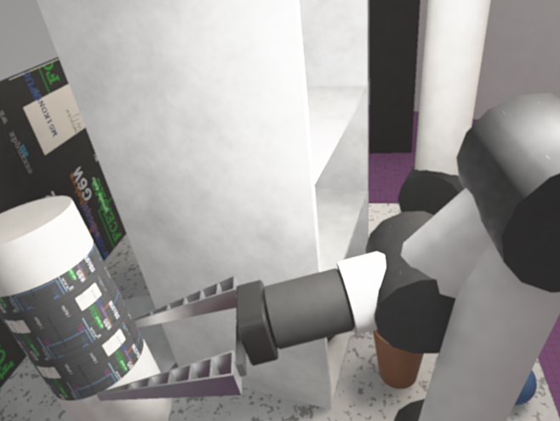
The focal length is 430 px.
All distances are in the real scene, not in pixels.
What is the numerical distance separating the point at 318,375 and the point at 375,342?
97 millimetres

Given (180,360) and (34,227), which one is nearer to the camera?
(34,227)

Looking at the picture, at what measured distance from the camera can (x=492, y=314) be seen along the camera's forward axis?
298mm

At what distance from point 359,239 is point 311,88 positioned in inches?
12.25

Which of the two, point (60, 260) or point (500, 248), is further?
point (60, 260)

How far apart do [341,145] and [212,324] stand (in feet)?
1.206

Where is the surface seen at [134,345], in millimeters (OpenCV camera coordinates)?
(-134, 124, 392)

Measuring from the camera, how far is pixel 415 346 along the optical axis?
1.239 ft

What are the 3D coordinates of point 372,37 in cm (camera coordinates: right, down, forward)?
(54.8, -102.0, 252.7)

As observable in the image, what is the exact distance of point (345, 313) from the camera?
371 mm

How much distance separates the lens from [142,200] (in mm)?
528

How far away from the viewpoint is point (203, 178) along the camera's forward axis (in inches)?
18.67

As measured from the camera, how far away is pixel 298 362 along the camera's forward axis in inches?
23.65

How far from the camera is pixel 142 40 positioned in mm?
407

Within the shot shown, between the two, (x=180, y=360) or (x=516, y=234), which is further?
(x=180, y=360)

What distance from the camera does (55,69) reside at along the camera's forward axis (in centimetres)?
87.5

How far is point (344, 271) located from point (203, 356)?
0.389m
